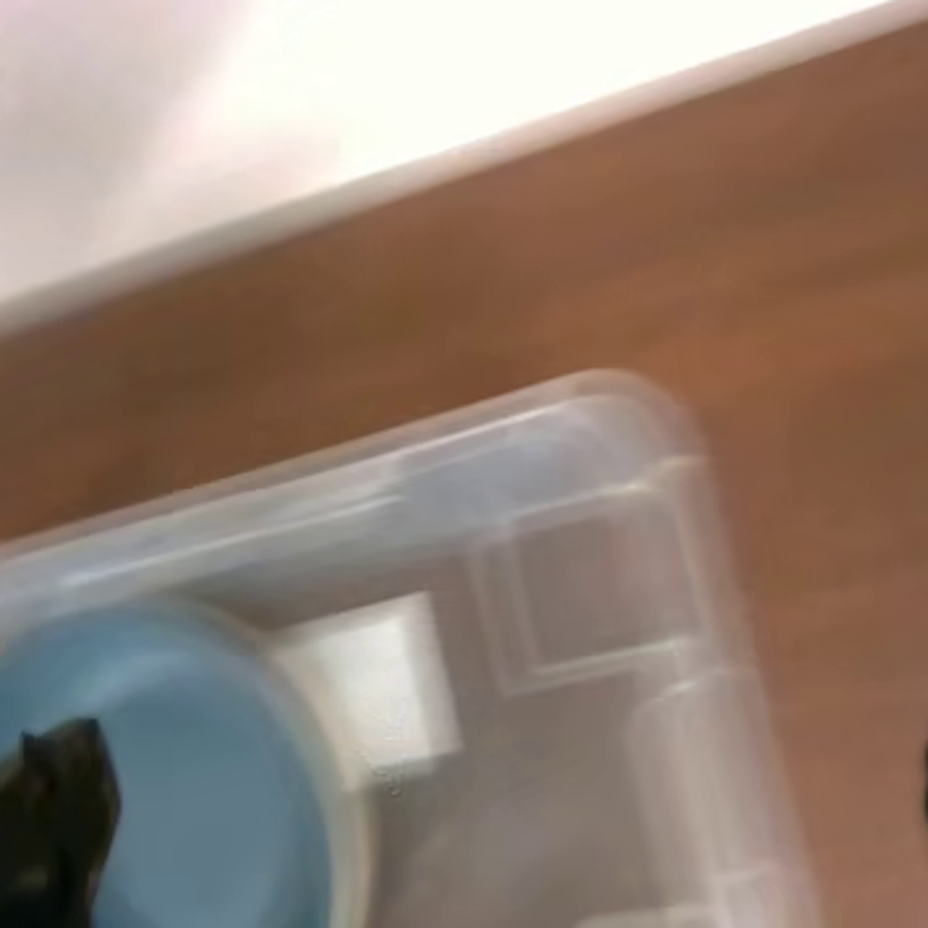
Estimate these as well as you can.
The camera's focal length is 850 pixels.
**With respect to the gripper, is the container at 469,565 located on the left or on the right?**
Left.

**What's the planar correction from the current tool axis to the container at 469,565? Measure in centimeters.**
Left: 2 centimeters; down: 13 centimeters.

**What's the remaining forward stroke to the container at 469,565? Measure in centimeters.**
Around 26 centimeters.

